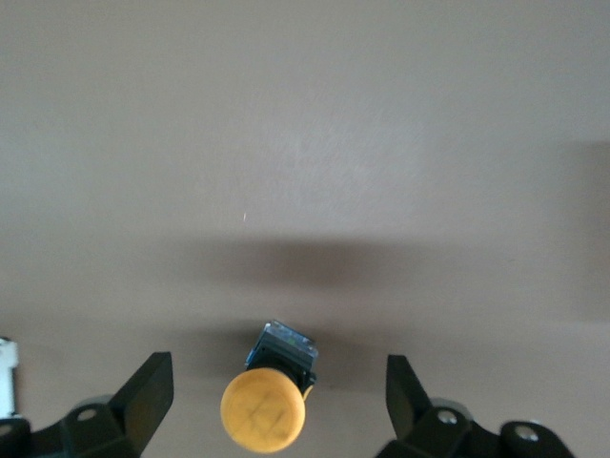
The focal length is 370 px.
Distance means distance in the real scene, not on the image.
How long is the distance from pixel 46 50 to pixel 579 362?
0.396 meters

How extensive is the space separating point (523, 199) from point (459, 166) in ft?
0.146

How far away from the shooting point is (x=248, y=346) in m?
0.242

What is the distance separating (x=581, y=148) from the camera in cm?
22.3

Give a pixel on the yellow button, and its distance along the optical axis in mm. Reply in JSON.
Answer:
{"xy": [265, 411], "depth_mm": 159}

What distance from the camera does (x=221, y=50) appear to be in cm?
23.2

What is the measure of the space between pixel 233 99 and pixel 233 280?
0.115 m

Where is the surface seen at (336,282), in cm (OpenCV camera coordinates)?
(1.9, 3.3, 23.6)

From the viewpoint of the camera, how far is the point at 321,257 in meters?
0.236

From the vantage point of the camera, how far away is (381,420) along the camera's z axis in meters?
0.239

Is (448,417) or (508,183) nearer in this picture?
(448,417)

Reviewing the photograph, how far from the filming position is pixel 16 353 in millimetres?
251

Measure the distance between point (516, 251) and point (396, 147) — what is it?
99 mm

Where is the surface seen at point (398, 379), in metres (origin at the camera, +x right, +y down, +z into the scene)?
(0.032, 0.052, 0.128)

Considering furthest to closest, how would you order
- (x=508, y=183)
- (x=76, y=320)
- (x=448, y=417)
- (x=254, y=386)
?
(x=76, y=320)
(x=508, y=183)
(x=254, y=386)
(x=448, y=417)

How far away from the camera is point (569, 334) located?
229mm

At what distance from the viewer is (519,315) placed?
0.230 metres

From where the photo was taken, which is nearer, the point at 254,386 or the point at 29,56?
the point at 254,386
